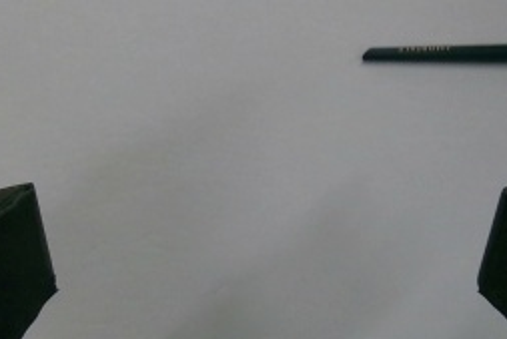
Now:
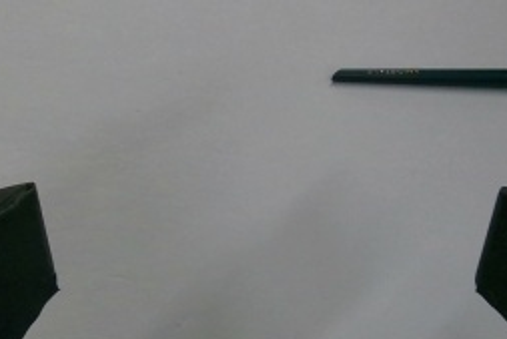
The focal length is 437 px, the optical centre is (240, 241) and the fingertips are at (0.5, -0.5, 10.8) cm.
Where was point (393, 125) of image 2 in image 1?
[425, 102]
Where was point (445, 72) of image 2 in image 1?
[478, 47]
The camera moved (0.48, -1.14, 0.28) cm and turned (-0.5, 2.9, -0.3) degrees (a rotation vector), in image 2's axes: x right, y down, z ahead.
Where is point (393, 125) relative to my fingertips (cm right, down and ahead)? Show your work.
In image 1: (425, 102)
Lens distortion: small
Without the rotation = (425, 102) rotated by (0.5, -2.9, 0.3) degrees = (401, 101)
Parallax in y = 101 − 125 = -24 px
Pixels from centre = 101 − 241 = -140 px
Depth = (focal length × move down − pixels from centre × move ahead) / parallax = (437 × (-1.14) − (-140) × 0.28) / (-24) = (-498.18 − (-39.2)) / (-24) = -458.98 / (-24) = 19.1 cm
Right of the camera = (x − centre x) × depth / focal length = (393 − 240) × 19.1 / 437 = 6.7 cm
Down from the camera = (y − centre y) × depth / focal length = (125 − 241) × 19.1 / 437 = -5.1 cm
Offset = (right, down, depth) − fingertips = (6.7, -5.1, 19.1) − (0.5, -0.5, 10.8) = (6.2, -4.6, 8.3) cm
Would closing now pinch that exact spot? no
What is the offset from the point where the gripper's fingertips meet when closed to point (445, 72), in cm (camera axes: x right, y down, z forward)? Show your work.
In image 1: (478, 47)
Lens distortion: small
Without the rotation = (478, 47) rotated by (0.5, -2.9, 0.3) degrees = (452, 49)
Parallax in y = 49 − 72 = -23 px
Pixels from centre = 49 − 241 = -192 px
Depth = (focal length × move down − pixels from centre × move ahead) / parallax = (437 × (-1.14) − (-192) × 0.28) / (-23) = (-498.18 − (-53.76)) / (-23) = -444.42 / (-23) = 19.3 cm
Right of the camera = (x − centre x) × depth / focal length = (445 − 240) × 19.3 / 437 = 9.1 cm
Down from the camera = (y − centre y) × depth / focal length = (72 − 241) × 19.3 / 437 = -7.5 cm
Offset = (right, down, depth) − fingertips = (9.1, -7.5, 19.3) − (0.5, -0.5, 10.8) = (8.6, -7.0, 8.5) cm
Would closing now pinch that exact spot? no
